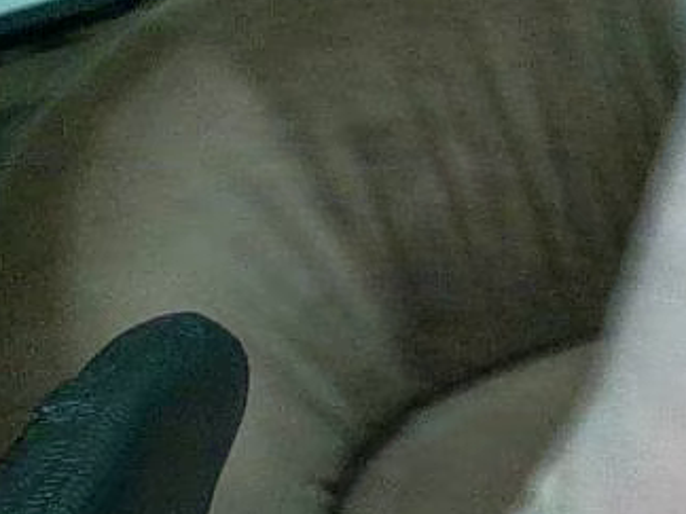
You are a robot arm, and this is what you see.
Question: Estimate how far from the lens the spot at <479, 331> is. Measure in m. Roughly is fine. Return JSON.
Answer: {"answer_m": 0.71}

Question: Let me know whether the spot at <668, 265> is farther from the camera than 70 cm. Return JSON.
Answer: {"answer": false}

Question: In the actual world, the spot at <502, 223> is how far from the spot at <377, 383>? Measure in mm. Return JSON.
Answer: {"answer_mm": 163}

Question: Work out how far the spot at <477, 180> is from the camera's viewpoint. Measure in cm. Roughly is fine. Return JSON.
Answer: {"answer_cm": 68}

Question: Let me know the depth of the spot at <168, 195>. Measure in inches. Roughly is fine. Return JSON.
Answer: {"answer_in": 23}

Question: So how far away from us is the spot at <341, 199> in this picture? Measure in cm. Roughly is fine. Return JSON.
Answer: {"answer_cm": 65}

